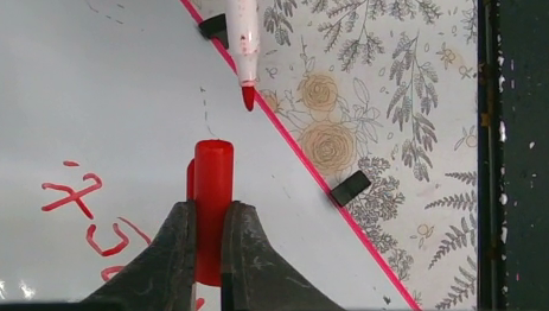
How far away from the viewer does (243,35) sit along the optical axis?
130 mm

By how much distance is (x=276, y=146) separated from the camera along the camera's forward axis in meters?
0.346

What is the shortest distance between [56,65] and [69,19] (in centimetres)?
3.7

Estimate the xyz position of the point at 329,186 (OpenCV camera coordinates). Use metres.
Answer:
(0.039, 0.023, 0.383)

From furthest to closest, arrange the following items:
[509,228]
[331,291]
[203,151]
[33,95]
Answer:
1. [509,228]
2. [331,291]
3. [33,95]
4. [203,151]

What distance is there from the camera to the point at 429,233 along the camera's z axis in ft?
1.250

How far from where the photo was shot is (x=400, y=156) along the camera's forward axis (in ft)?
1.260

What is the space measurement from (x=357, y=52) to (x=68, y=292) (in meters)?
0.264

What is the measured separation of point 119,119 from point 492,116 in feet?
0.870

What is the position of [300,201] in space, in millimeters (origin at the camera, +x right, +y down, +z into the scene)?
(16, 30, 336)

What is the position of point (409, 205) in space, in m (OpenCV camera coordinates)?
(0.097, 0.037, 0.382)

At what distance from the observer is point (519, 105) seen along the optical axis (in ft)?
1.257

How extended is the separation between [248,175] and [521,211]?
0.664 feet

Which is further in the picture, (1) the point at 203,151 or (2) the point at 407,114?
(2) the point at 407,114

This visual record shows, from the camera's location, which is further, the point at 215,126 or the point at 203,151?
the point at 215,126

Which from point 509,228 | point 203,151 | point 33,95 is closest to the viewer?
point 203,151

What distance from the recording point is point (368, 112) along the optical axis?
0.385 meters

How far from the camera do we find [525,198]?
0.380 meters

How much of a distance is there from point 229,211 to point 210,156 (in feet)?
0.061

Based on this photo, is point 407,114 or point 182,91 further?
point 407,114

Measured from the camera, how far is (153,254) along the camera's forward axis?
3.86 inches

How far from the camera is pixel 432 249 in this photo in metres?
0.381

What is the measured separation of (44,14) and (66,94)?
0.055 meters
